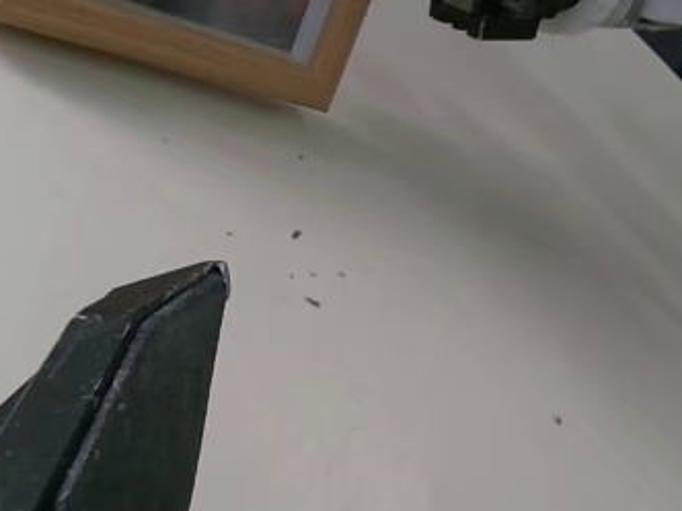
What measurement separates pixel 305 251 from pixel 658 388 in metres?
0.164

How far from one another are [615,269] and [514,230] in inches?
2.61

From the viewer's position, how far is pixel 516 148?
1.314 ft

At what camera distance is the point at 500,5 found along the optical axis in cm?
30.0

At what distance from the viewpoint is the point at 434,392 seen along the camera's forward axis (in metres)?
0.245

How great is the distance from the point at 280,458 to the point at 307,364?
0.106 feet

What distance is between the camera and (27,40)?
0.830 feet

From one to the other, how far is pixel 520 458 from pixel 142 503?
0.187 meters

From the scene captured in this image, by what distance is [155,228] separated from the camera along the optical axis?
0.748 ft

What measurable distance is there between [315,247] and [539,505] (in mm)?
105

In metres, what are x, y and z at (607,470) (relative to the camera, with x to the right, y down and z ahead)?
(0.089, 0.073, 0.264)

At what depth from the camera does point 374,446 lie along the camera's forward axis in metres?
0.218

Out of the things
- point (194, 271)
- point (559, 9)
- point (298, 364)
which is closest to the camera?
point (194, 271)

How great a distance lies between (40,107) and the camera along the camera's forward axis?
0.775ft

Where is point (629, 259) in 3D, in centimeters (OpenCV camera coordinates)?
(14.2, 0.2, 38.8)

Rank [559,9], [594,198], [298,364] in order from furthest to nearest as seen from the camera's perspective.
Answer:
1. [594,198]
2. [559,9]
3. [298,364]

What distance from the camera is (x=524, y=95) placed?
1.496 feet

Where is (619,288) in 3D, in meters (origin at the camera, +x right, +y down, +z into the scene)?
(0.127, 0.015, 0.359)

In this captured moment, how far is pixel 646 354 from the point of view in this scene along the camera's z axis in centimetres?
33.3

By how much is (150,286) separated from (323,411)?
0.130m

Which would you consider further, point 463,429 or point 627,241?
point 627,241

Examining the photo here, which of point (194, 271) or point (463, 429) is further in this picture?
point (463, 429)

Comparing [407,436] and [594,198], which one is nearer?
[407,436]
